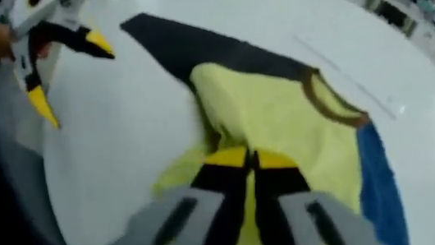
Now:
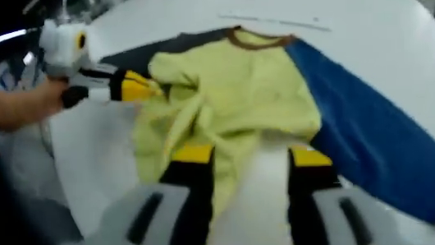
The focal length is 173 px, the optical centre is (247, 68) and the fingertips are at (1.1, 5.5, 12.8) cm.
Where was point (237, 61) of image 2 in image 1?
[305, 124]
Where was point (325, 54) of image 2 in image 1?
[386, 155]
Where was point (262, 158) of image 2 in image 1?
out of view
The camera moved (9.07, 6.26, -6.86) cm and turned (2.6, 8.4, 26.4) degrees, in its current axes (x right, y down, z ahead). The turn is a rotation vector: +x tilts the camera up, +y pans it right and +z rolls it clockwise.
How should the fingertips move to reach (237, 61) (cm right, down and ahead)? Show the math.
Same point in image 1: (305, 124)
Lens distortion: too large to triangulate
Depth ≈ 28.7 cm
Right of the camera = (x - centre x) · depth / focal length = (237 - 247) · 28.7 / 173 = -1.7 cm
Down from the camera = (y - centre y) · depth / focal length = (61 - 68) · 28.7 / 173 = -1.2 cm
From the fingertips = (right, down, depth) - fingertips = (-1.7, -1.2, 28.7) - (1.1, 5.5, 12.8) = (-2.8, -6.7, 15.9) cm
Between the fingers? no
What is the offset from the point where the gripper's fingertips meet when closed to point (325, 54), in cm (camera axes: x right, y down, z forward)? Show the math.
Same point in image 1: (386, 155)
Lens distortion: too large to triangulate
Depth ≈ 27.5 cm
Right of the camera ≈ 13.3 cm
Down from the camera ≈ -2.4 cm
From the fingertips = (right, down, depth) - fingertips = (13.3, -2.4, 27.5) - (1.1, 5.5, 12.8) = (12.2, -7.9, 14.7) cm
Between the fingers? no
